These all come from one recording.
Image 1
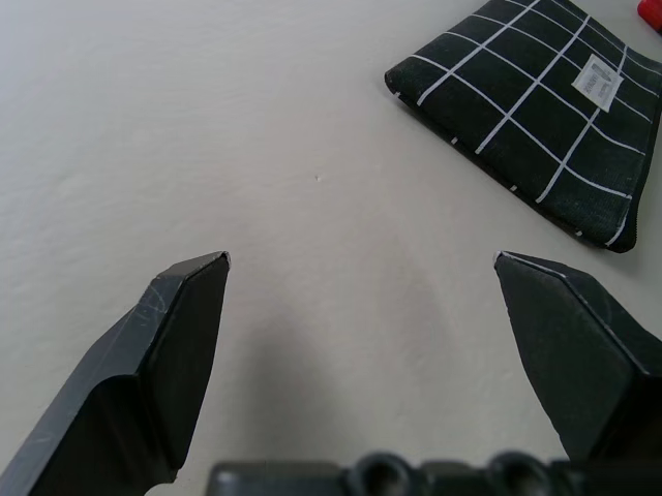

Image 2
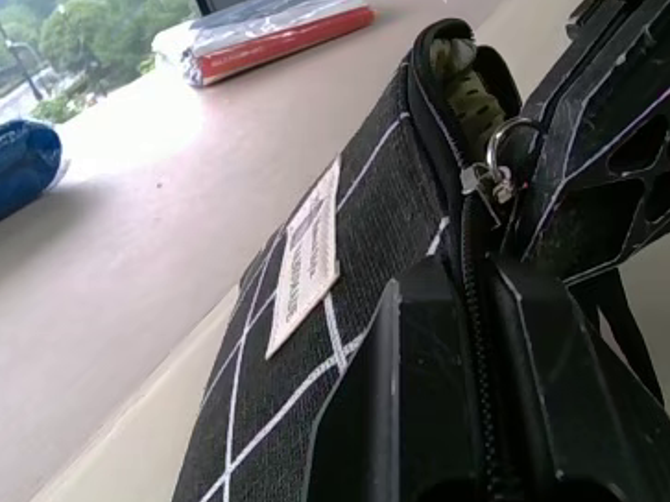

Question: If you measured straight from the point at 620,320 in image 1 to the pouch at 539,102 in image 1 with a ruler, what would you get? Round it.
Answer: 18 centimeters

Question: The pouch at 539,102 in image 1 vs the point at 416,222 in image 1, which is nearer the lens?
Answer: the point at 416,222 in image 1

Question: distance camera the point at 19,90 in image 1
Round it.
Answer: 14 centimeters

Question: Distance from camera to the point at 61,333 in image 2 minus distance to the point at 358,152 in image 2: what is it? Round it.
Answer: 14 centimeters

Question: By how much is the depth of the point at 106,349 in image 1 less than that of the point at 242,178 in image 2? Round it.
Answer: 34 centimeters

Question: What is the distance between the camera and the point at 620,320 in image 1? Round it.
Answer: 7 centimeters

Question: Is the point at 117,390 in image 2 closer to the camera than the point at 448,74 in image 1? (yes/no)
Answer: no

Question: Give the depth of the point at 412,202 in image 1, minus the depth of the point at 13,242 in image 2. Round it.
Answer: -27 centimeters

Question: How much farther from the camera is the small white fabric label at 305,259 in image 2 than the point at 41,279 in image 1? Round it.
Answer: 6 centimeters

